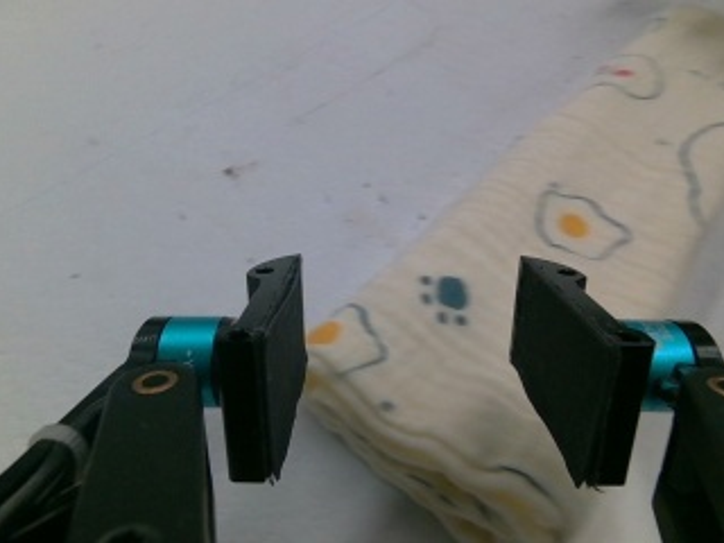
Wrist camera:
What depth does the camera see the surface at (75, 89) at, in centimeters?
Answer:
About 21.2 centimeters.
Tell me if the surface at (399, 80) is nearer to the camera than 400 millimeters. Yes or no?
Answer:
Yes.
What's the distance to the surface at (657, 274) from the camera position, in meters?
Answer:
About 0.163 meters.
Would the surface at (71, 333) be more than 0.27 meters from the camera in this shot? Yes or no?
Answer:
No.
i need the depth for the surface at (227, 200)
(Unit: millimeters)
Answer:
About 180 millimeters.
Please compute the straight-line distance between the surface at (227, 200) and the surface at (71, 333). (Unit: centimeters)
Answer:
About 6.8 centimeters.
